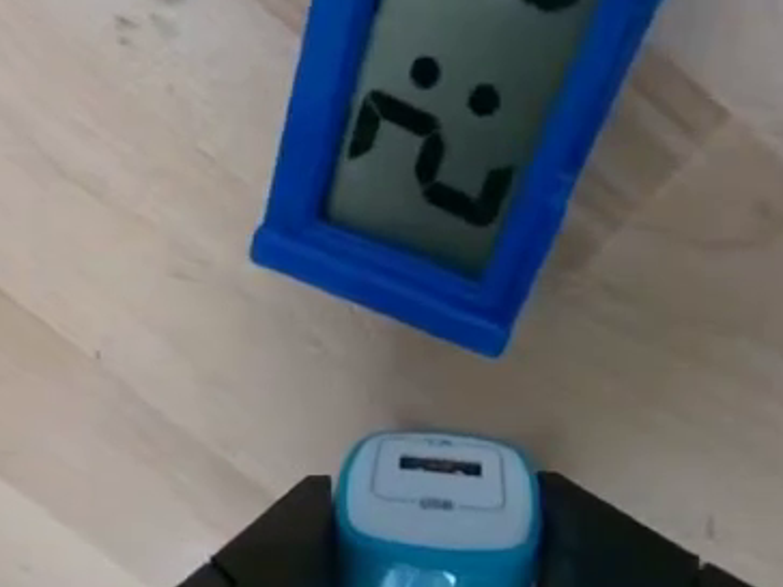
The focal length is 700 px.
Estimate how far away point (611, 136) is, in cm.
8.6
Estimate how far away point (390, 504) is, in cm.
9.2
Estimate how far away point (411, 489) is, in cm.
9.4
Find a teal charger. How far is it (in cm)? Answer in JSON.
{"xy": [435, 575], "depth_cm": 8.7}
